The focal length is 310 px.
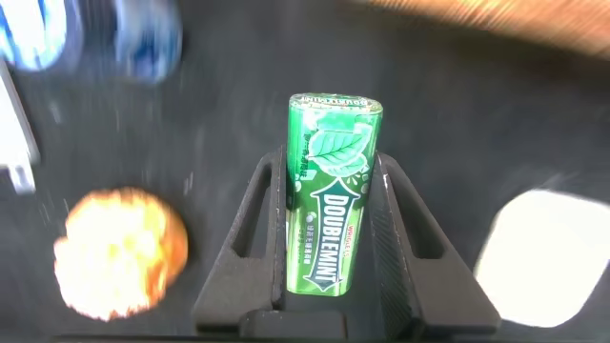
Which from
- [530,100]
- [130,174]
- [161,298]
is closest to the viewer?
[530,100]

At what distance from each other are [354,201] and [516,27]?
0.494 feet

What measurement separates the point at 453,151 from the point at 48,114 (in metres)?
0.271

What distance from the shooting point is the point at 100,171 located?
8.58 inches

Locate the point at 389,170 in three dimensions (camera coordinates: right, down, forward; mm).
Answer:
(31, -2, 110)

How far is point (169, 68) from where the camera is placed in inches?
7.54

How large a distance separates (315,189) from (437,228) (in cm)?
4.1

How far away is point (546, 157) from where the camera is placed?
0.623 ft

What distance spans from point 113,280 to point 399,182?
0.577 ft

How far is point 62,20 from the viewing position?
0.111m

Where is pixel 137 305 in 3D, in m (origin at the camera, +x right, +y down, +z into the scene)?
(-0.106, 0.084, 0.197)

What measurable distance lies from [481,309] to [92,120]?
23.9 centimetres

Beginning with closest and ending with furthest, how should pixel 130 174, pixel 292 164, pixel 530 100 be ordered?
pixel 292 164 → pixel 530 100 → pixel 130 174

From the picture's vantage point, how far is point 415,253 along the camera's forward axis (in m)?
0.088

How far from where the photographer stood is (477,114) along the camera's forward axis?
187mm

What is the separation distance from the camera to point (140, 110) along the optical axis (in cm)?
20.4

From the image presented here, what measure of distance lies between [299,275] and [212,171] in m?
0.113

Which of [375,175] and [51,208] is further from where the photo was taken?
[51,208]

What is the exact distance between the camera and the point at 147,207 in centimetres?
20.2

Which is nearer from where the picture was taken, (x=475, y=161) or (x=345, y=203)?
(x=345, y=203)

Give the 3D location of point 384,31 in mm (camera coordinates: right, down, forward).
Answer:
(47, -83, 179)

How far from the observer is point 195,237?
226 millimetres

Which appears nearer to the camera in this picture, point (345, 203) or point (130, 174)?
point (345, 203)
